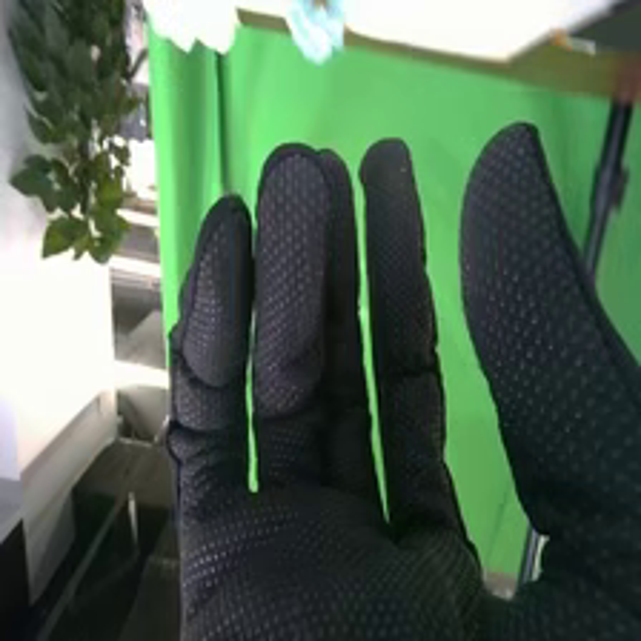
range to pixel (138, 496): 2.377 m
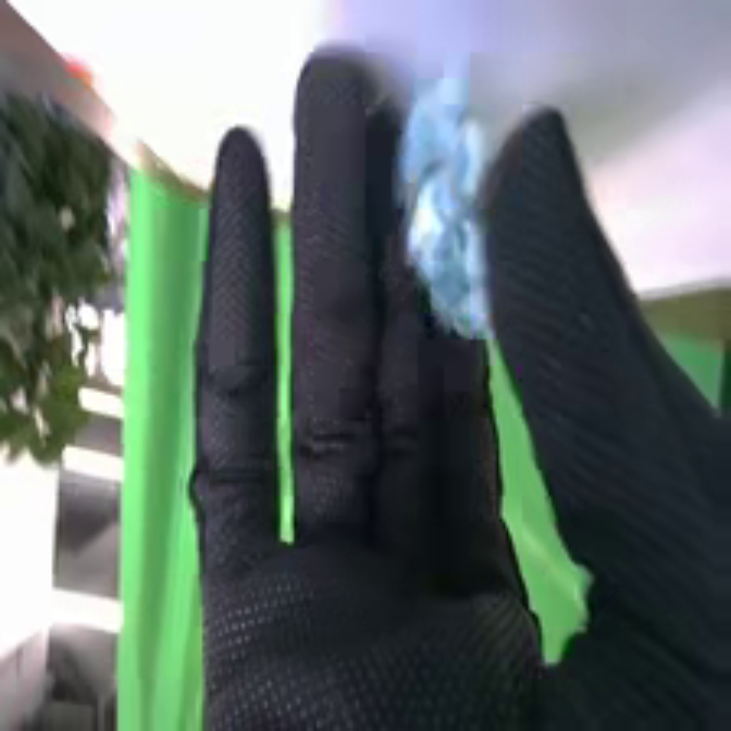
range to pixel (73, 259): 2.256 m
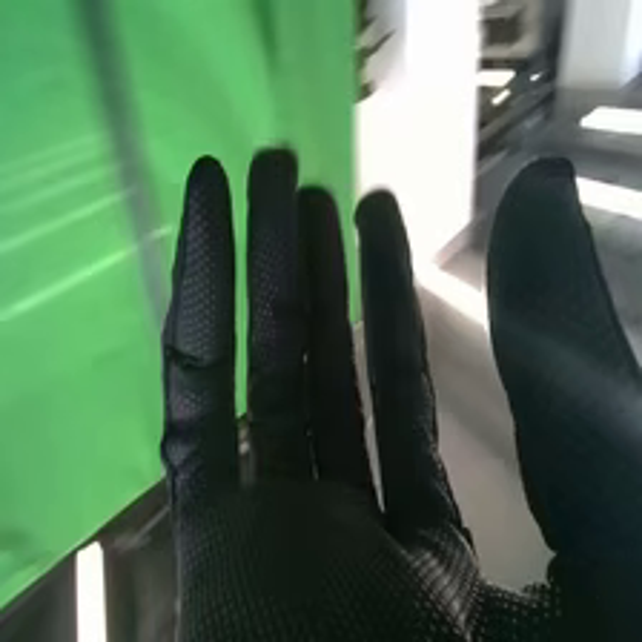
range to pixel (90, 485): 1.049 m
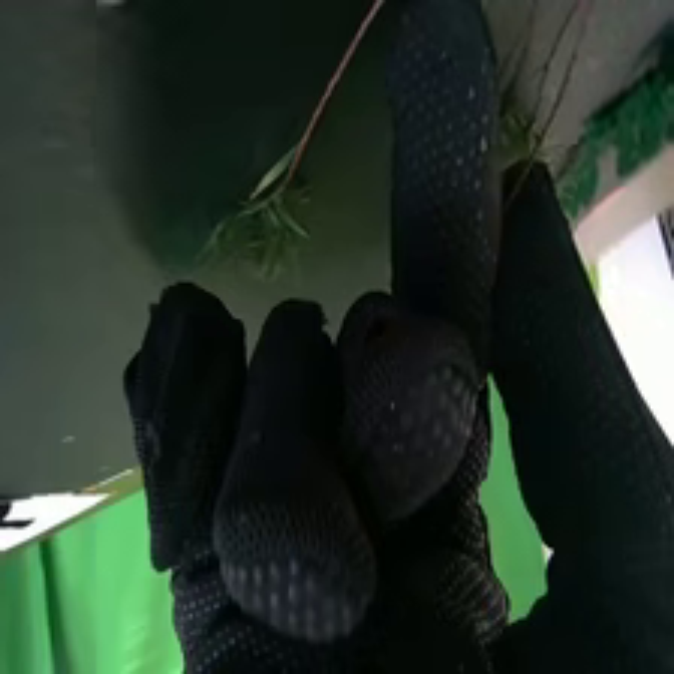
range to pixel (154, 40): 0.063 m
